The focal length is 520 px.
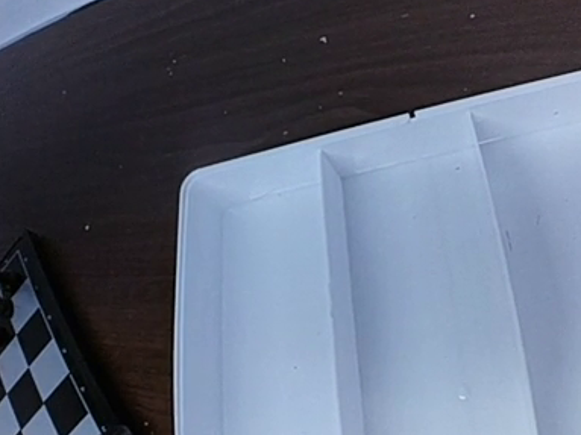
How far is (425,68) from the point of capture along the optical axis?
1.002 ft

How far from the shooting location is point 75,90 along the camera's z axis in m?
0.468

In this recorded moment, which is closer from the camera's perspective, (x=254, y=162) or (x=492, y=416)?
(x=492, y=416)

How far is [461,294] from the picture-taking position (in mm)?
238

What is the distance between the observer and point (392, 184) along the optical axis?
0.278 metres

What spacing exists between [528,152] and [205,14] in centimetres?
30.4

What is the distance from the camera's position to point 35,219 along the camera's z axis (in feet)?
1.348

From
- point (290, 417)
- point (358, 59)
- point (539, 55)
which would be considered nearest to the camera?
point (290, 417)

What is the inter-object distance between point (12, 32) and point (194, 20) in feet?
1.237

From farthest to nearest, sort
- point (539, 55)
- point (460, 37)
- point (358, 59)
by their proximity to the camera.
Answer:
point (358, 59) > point (460, 37) > point (539, 55)

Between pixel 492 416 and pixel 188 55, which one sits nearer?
pixel 492 416

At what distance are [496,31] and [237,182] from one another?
0.189 m

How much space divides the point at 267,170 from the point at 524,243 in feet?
0.467

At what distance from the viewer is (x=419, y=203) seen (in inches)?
10.50

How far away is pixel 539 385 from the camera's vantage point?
206mm

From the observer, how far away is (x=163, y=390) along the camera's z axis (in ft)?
0.957

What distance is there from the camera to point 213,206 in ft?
1.001

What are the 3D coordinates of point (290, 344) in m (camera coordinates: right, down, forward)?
(-0.001, 0.067, 0.267)

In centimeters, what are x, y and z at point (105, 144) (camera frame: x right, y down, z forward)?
(-15.4, -5.8, 40.7)

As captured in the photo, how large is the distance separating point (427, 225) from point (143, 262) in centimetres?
18.8

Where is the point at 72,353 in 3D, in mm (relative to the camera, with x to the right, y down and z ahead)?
(-145, 90, 312)

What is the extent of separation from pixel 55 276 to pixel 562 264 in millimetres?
346

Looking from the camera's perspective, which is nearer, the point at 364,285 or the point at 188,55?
the point at 364,285
